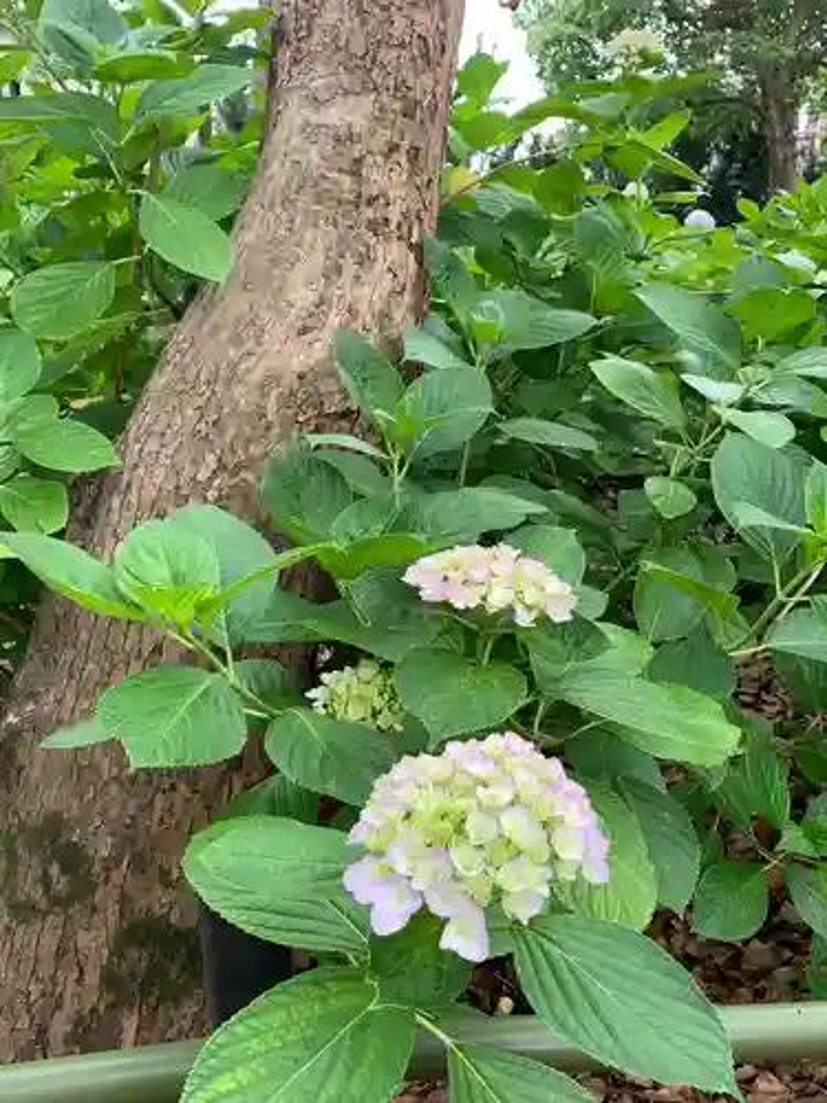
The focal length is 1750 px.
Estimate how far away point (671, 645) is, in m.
1.254
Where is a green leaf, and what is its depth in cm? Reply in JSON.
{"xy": [620, 1002], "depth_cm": 89.1}
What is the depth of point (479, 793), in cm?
89.8
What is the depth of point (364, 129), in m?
1.482
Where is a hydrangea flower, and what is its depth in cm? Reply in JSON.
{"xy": [473, 839], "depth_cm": 88.5}
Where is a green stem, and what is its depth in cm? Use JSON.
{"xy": [223, 671], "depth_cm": 112.9}
